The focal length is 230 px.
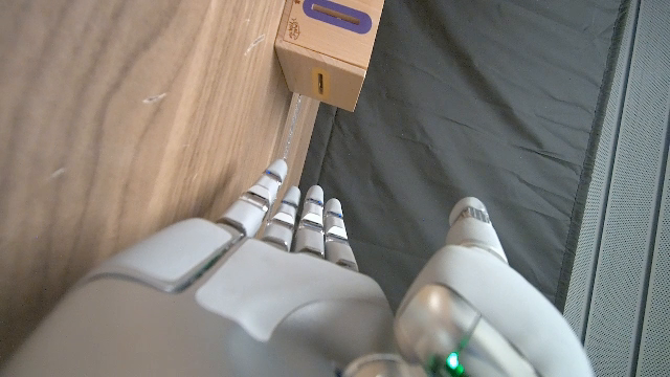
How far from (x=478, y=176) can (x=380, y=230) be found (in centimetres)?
32.4

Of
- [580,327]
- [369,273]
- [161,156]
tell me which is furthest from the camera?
[580,327]

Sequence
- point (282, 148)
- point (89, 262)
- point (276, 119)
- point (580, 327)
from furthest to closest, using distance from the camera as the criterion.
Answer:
point (580, 327) → point (282, 148) → point (276, 119) → point (89, 262)

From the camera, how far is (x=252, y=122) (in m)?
0.21

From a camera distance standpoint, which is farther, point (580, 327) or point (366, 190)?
point (580, 327)

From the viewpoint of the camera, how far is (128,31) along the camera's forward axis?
0.08m

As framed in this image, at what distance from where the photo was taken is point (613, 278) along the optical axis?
1.13 m

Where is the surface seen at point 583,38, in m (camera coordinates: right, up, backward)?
(0.746, 0.447, -0.710)

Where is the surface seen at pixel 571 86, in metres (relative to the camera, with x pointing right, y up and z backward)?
(0.704, 0.309, -0.706)

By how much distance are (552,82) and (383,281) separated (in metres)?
0.75

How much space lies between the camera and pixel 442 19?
0.69 metres

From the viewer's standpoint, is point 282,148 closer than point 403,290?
Yes

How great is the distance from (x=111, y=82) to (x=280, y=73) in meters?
0.19

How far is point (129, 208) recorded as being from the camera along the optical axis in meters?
0.10

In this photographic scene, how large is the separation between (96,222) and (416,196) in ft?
2.13

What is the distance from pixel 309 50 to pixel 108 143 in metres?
0.18

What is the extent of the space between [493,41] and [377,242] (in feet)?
2.15

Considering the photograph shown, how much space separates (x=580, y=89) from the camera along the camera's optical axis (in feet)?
2.32

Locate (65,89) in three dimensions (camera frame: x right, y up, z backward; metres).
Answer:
(-0.081, 0.029, -0.069)

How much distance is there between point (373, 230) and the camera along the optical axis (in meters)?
0.65

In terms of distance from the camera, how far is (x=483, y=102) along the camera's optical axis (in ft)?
2.25

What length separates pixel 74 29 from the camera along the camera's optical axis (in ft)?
0.22

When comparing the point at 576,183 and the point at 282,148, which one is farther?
the point at 576,183
